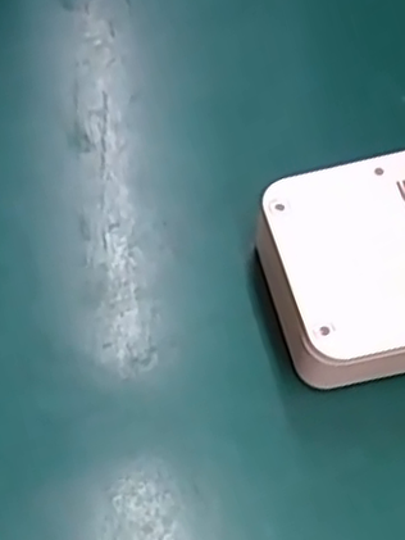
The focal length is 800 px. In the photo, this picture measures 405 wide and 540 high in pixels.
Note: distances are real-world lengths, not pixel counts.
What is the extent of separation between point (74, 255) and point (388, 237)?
0.157 metres

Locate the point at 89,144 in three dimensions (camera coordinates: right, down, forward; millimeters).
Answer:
(-65, -71, 452)

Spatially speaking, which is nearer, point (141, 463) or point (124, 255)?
point (141, 463)

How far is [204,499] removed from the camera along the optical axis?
376mm

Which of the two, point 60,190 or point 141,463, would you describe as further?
point 60,190

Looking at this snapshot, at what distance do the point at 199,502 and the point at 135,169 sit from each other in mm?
186

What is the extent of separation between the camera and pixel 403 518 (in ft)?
1.271

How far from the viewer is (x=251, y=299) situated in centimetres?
42.5

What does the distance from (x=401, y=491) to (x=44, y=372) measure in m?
0.180

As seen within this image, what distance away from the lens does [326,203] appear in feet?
1.316

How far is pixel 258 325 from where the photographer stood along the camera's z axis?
418mm

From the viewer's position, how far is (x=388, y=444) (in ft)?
1.317

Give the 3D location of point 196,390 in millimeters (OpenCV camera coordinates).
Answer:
(-3, 59, 398)

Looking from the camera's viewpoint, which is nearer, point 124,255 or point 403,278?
point 403,278

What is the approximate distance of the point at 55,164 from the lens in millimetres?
445

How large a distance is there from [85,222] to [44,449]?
12.2 cm

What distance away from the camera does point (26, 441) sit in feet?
1.257

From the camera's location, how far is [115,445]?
1.259 feet

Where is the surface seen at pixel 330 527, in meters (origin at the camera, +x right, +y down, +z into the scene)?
(0.058, 0.118, 0.379)

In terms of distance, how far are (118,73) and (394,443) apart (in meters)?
0.261

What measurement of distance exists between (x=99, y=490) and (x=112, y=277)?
0.110 m
